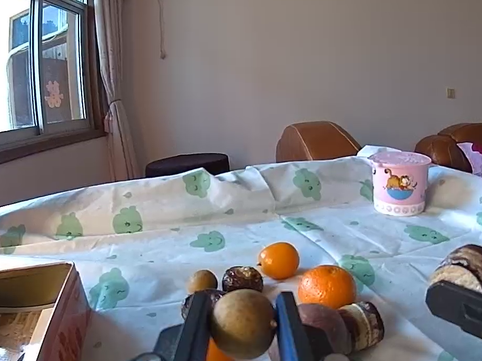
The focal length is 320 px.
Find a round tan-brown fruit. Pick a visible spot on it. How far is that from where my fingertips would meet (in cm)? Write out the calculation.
Where the fingertips would meet: at (242, 304), depth ~ 13.1 cm
Round tan-brown fruit: at (244, 314), depth ~ 10.2 cm
Ahead = object depth - fingertip depth = 10.2 - 13.1 = -2.9 cm
Right of the fingertips ~ 0.1 cm
Down from the fingertips ~ -0.4 cm
Straight-line distance = sqrt(ahead**2 + right**2 + down**2) = sqrt((-2.9)**2 + 0.1**2 + (-0.4)**2) = 2.9 cm
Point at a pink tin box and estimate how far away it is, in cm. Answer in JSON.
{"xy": [48, 293], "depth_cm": 26.1}
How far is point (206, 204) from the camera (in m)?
0.473
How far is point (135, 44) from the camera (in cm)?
231.2
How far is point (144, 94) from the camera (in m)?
2.450
